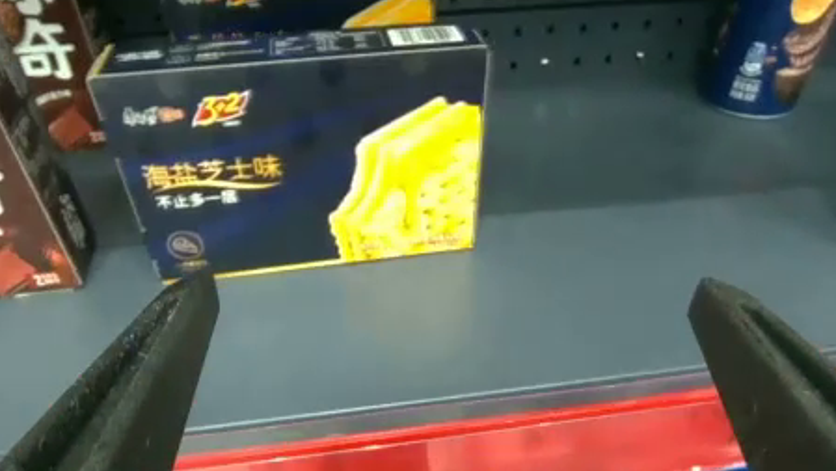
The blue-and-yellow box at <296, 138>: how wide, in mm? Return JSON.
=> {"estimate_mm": 96}
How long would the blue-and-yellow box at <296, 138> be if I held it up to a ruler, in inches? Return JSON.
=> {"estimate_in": 5.7}
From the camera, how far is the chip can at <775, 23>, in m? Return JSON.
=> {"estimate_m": 0.379}
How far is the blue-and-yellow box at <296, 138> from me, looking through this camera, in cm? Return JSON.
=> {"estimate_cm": 23.9}
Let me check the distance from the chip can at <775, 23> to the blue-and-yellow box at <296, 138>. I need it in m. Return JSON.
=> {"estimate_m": 0.329}
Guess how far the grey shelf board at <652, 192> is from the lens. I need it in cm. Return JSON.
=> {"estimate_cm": 34.4}
